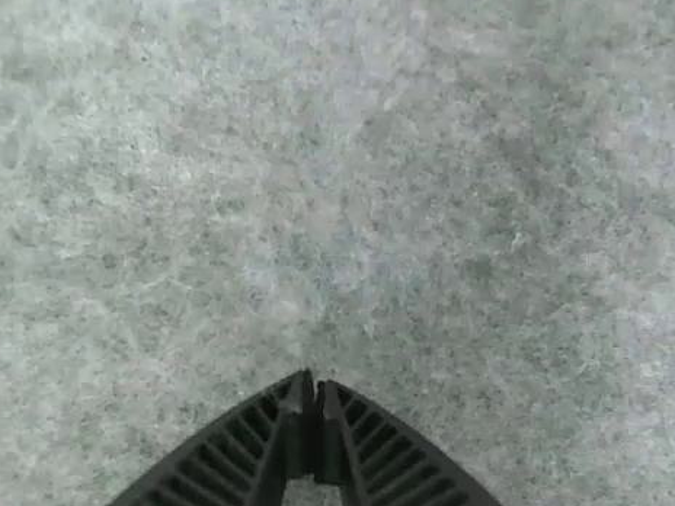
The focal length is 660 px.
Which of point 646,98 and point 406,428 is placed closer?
point 406,428

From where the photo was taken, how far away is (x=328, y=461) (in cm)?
11.3

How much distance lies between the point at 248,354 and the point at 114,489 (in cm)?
3.6

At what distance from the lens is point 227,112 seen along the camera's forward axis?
0.139 metres

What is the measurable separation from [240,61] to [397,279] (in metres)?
0.056

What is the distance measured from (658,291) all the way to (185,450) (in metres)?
0.100

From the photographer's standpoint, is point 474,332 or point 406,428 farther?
point 474,332

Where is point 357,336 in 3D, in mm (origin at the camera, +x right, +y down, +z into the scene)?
(4, 17, 133)

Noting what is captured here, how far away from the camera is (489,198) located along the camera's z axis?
0.457ft

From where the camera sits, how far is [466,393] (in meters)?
0.133

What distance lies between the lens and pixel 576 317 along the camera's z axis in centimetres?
13.6

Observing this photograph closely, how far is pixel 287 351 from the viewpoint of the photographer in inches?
5.20

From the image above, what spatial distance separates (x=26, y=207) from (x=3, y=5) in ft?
0.142

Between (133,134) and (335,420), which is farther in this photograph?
(133,134)

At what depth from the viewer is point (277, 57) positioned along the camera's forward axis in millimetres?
141

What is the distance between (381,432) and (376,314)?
0.100ft

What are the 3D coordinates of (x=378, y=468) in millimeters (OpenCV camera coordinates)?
(7, 34, 103)

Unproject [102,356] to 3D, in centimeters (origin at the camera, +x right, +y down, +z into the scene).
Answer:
(-4.6, 2.0, 13.0)

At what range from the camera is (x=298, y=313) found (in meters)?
0.133

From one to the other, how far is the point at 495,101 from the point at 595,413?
0.068m

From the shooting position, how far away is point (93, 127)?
5.38 inches
